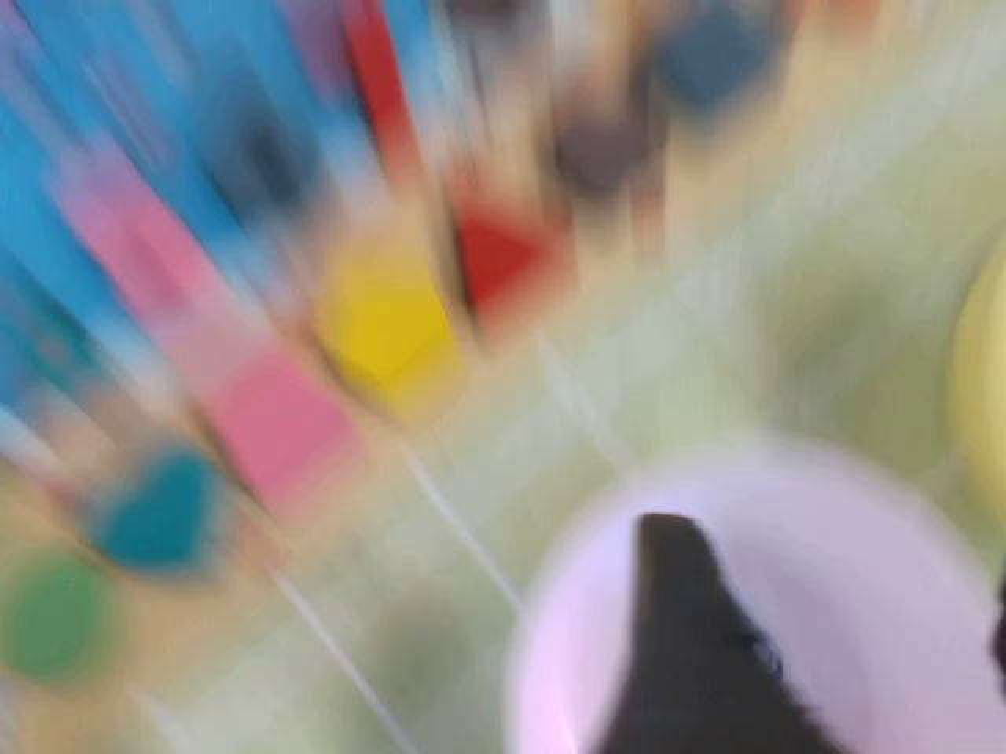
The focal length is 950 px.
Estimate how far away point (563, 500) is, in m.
0.26
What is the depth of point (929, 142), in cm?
27.6
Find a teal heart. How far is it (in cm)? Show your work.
Location: (154, 525)
Edge pixels: (98, 508), (219, 508)
Apparent span = 219 - 98 = 121 px
Physical span ≈ 3.2 cm
Distance = focal length · physical span / apparent span = 950 · 3.2 / 121 = 25.1 cm
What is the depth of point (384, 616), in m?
0.26
